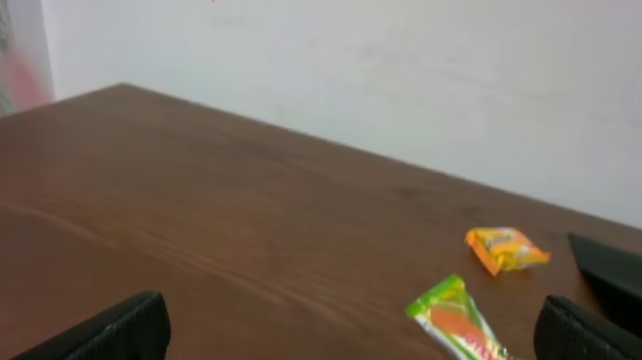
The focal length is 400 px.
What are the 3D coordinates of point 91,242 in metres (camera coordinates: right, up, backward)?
(-0.200, -0.054, -0.366)

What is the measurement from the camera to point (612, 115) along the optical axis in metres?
0.533

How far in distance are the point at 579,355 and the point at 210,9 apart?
709 millimetres

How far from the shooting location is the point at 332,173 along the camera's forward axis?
0.557 meters

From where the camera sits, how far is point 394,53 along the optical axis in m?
0.599

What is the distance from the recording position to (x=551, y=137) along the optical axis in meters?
0.571

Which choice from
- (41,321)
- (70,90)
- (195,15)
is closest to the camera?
(41,321)

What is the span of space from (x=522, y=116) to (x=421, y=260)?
0.309m

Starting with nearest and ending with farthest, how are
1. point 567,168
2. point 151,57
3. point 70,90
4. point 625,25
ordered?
1. point 625,25
2. point 567,168
3. point 151,57
4. point 70,90

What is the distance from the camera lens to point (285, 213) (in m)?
0.451

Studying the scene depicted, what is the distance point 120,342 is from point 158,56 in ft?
2.438

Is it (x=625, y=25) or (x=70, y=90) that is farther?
(x=70, y=90)

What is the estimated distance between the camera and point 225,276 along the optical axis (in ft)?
1.161

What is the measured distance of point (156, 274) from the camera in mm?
344

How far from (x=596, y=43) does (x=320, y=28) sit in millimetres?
392

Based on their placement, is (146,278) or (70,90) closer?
(146,278)

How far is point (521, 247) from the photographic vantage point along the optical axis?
0.415 metres

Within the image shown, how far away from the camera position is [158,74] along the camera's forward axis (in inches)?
29.46

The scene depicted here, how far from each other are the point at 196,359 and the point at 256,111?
495mm

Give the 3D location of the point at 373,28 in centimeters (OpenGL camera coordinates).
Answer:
(7.9, 22.7, -59.4)

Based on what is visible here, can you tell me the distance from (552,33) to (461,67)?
12.7 cm

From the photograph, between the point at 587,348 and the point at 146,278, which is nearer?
the point at 587,348

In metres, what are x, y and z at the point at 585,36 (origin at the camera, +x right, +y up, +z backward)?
(0.357, 0.194, -0.508)
